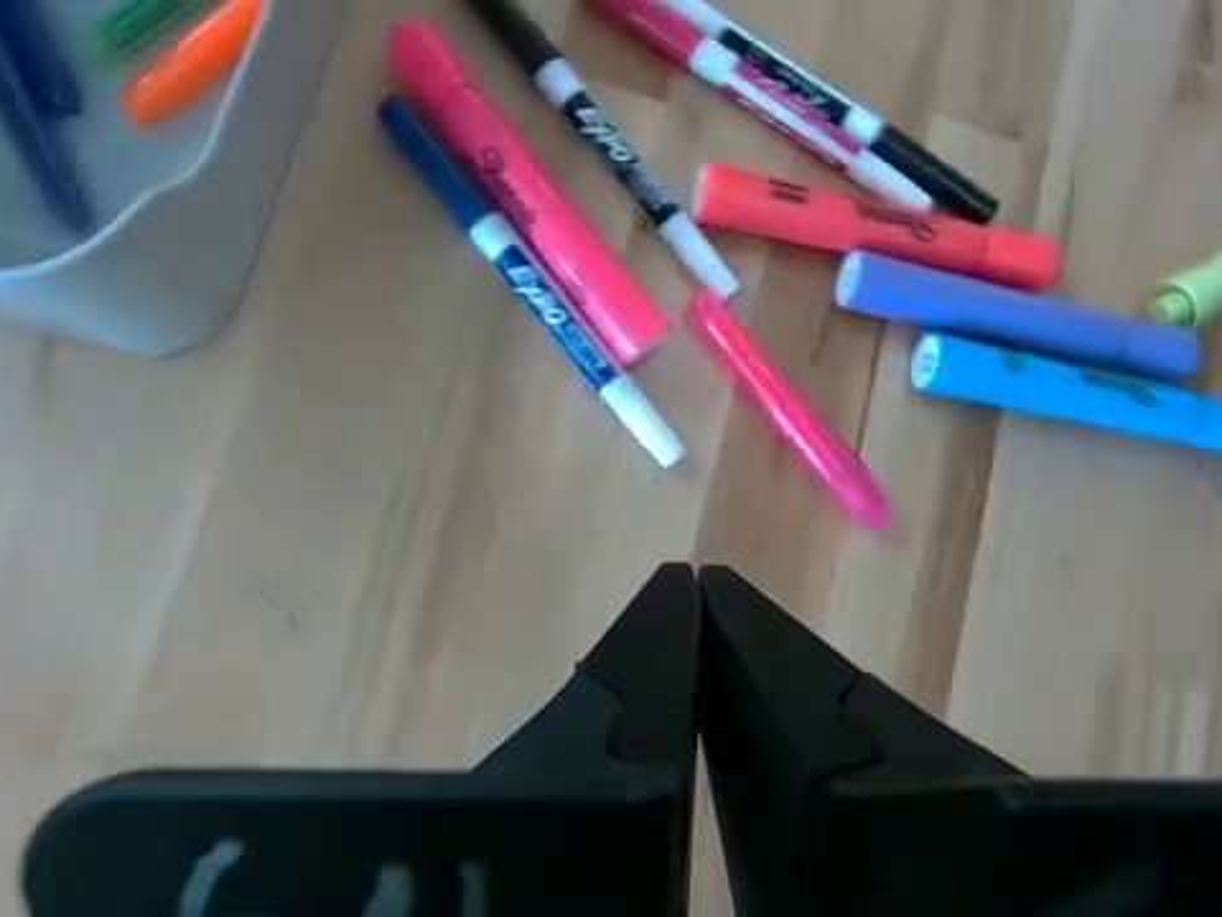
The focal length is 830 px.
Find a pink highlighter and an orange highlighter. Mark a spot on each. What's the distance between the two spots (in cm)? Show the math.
Pink highlighter: pixel (833, 459), depth ≈ 24.6 cm
Orange highlighter: pixel (759, 205), depth ≈ 24.8 cm
Offset across the image ≈ 8.0 cm
Depth offset = 24.8 - 24.6 = 0.2 cm
Straight-line distance = sqrt(offset across the image^2 + depth offset^2) = sqrt(8.0^2 + 0.2^2) = 8.0 cm
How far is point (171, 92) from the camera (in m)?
0.230
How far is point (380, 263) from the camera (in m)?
0.242
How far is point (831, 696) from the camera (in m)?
0.070
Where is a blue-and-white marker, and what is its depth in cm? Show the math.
Location: (487, 227)
Edges: (385, 100), (674, 462)
Size in pixels = sqrt((674 - 385)^2 + (462 - 100)^2) = 463 px
True size ≈ 13.5 cm
Depth = focal length * true size / size in pixels = 830 * 13.5 / 463 = 24.2 cm
